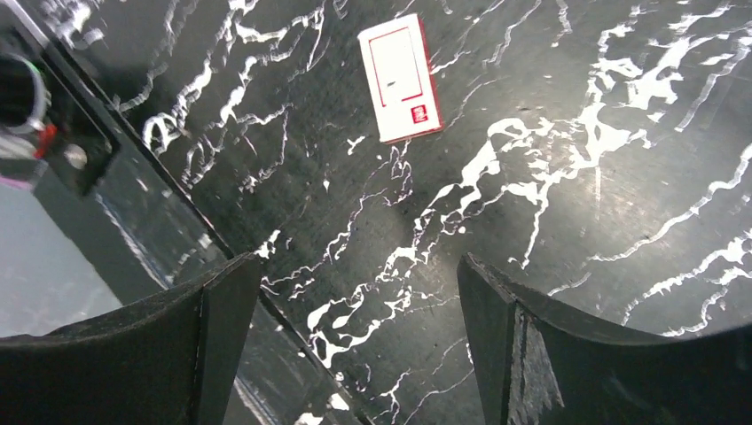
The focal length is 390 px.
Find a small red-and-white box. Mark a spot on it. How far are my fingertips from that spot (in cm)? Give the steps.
Where the fingertips would meet: pixel (356, 262), depth: about 14.9 cm
Small red-and-white box: pixel (393, 42), depth: about 23.0 cm
Ahead = object depth - fingertip depth = 23.0 - 14.9 = 8.1 cm
Right of the fingertips: about 1.8 cm
Down from the fingertips: about -12.3 cm
Total distance = sqrt(ahead^2 + right^2 + down^2) = sqrt(8.1^2 + 1.8^2 + (-12.3)^2) = 14.8 cm
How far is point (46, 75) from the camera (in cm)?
33.6
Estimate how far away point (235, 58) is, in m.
0.28
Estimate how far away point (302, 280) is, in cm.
28.6
